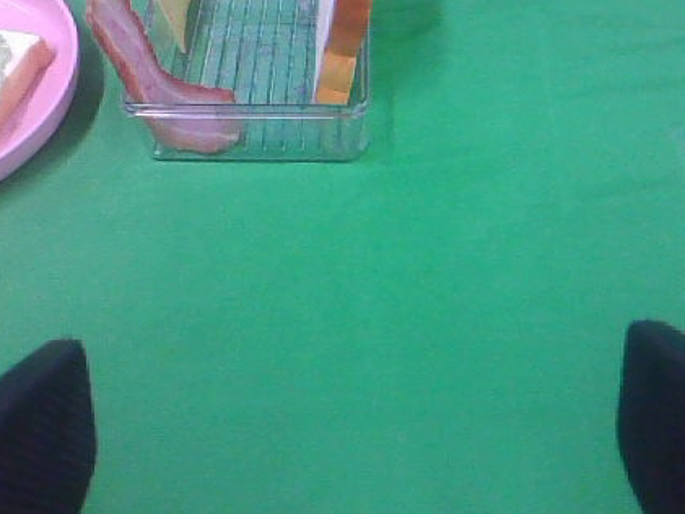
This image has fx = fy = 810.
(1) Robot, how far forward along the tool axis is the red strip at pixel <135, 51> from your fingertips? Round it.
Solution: Looks like 34 cm.
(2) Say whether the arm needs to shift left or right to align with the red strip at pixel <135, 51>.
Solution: For the red strip at pixel <135, 51>, it's left.
